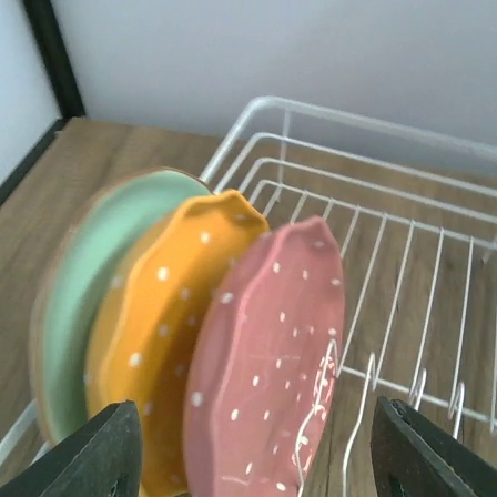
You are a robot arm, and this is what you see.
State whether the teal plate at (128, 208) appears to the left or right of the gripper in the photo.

Left

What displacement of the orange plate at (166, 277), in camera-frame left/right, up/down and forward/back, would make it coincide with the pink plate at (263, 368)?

Right 53 millimeters, down 52 millimeters, forward 9 millimeters

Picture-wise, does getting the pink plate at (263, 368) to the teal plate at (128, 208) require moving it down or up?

Up

